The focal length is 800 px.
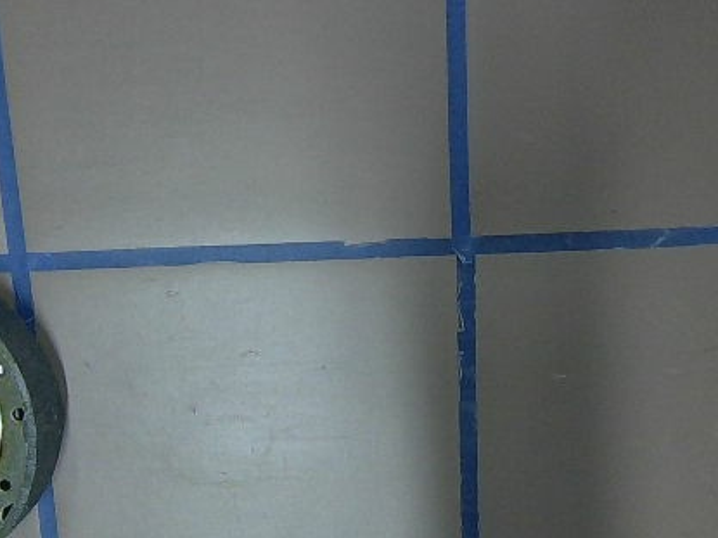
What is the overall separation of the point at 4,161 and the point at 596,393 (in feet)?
1.114

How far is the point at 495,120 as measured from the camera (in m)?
0.415

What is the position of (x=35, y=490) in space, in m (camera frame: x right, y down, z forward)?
(-0.176, 0.121, 0.434)

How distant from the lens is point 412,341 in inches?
17.05

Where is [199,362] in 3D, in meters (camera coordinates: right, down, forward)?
(-0.087, 0.051, 0.438)

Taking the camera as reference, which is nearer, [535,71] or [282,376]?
[535,71]

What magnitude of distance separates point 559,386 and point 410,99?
0.173 meters

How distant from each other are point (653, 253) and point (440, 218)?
11.4 centimetres

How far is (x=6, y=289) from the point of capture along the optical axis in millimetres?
435

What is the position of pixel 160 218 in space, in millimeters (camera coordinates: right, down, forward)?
(-106, -27, 428)

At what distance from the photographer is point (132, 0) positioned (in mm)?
412

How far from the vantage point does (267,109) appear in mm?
418

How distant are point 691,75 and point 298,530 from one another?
322 millimetres

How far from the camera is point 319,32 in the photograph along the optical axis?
412 mm

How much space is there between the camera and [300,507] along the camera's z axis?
1.472 ft

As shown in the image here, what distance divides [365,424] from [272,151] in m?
0.156

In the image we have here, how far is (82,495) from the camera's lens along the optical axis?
0.451 m

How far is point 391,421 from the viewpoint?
44.0 cm

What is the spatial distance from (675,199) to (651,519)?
17.8 cm

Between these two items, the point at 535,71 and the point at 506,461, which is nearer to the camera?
the point at 535,71
